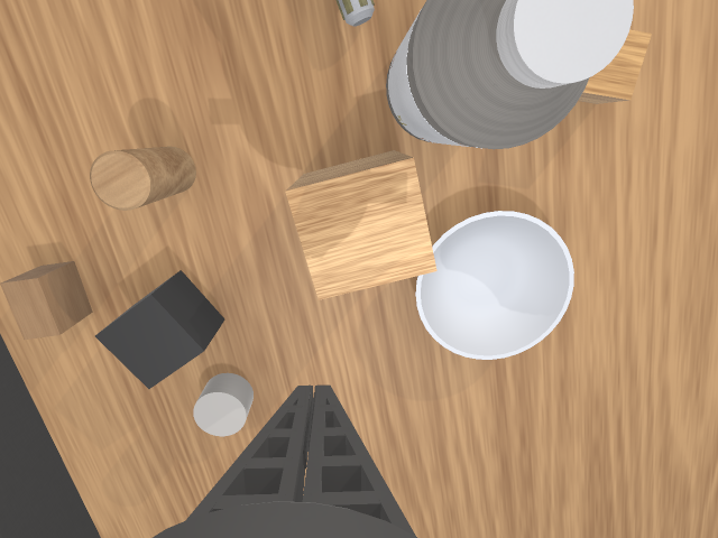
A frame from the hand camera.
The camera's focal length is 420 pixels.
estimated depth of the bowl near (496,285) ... 11.5 inches
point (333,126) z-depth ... 10.3 inches
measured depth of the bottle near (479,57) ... 5.1 inches
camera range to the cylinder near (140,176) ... 8.0 inches
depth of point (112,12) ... 9.5 inches
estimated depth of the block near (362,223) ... 7.7 inches
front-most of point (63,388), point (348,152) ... point (348,152)
